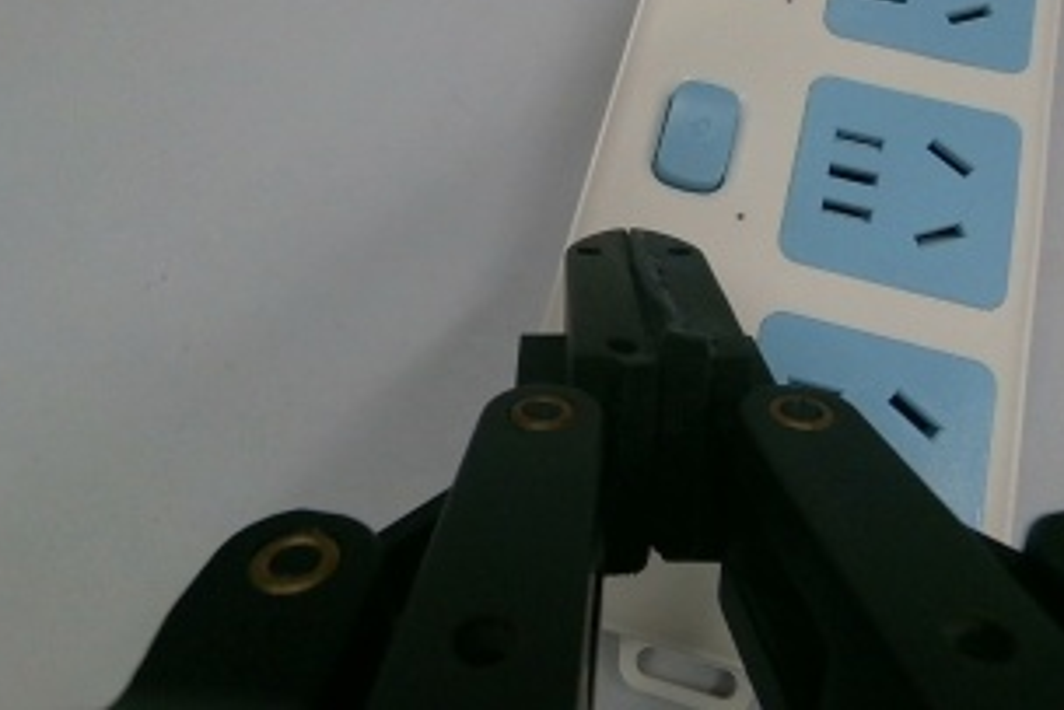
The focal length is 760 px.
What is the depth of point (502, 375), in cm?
14.0
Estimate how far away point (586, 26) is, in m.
0.164
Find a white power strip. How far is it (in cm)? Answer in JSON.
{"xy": [824, 138], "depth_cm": 12.1}
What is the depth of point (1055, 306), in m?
0.143
